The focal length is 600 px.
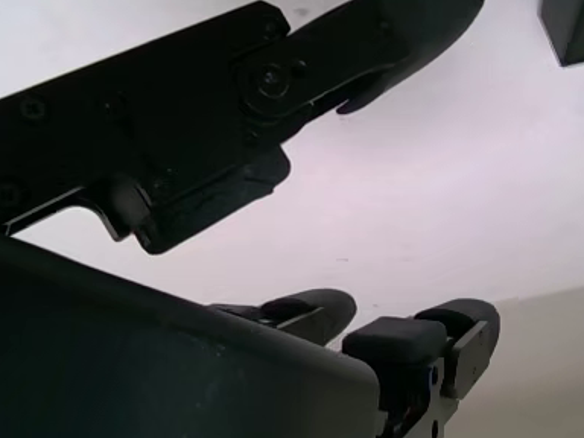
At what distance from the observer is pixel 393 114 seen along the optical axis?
0.35 m

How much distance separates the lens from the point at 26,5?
260 millimetres

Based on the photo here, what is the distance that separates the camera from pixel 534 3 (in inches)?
11.16

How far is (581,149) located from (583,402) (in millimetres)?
531

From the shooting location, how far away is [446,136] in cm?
37.5

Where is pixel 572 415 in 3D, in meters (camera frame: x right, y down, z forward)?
(0.383, 0.270, 0.789)

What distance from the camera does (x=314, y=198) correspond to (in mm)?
413

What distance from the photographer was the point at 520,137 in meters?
0.38

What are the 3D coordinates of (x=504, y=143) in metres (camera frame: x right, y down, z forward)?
(0.141, -0.050, 0.387)

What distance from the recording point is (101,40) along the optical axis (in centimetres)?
28.0

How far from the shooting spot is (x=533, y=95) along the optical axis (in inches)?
13.57

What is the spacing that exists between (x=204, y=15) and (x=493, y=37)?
0.15 metres

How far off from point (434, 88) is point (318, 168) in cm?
9.2

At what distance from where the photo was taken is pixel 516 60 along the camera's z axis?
31.7 centimetres

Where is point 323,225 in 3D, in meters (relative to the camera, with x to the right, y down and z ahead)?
(0.024, 0.005, 0.444)
